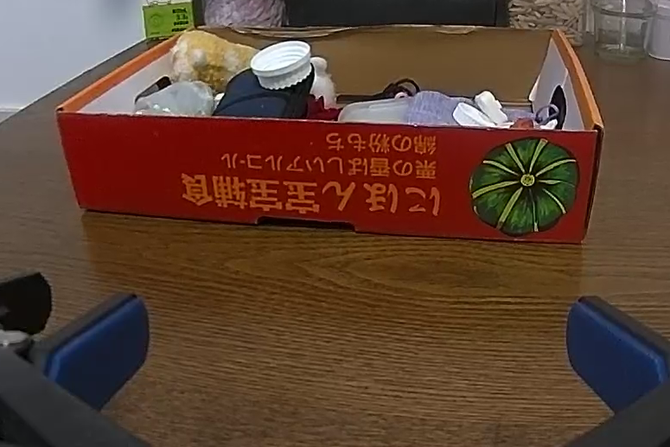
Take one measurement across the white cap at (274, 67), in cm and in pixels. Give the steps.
Real span ≈ 4.0 cm
Endpoints: (255, 75), (310, 54)
Span in pixels = √((310 − 255)² + (75 − 54)²) = 59 px
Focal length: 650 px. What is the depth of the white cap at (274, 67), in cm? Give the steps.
Distance = focal length × real span / span in pixels = 650 × 4.0 / 59 = 44.1 cm
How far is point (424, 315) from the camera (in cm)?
30.8
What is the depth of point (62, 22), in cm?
101.6
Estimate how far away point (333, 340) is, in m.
0.293
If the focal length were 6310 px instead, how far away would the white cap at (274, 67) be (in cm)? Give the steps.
Distance = focal length × real span / span in pixels = 6310 × 4.0 / 59 = 427.8 cm
